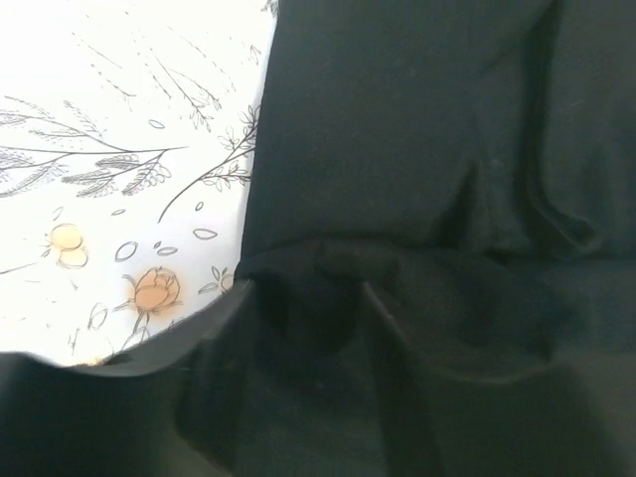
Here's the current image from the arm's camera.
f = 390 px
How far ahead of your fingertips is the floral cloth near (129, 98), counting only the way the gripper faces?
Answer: 47 mm.
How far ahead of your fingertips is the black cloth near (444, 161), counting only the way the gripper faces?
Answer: 51 mm.
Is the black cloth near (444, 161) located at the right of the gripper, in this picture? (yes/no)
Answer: Yes.
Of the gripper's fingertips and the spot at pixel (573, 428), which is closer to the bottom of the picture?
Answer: The spot at pixel (573, 428).
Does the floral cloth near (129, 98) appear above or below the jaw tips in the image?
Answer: Above.
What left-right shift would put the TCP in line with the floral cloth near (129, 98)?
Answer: Left 64 mm.
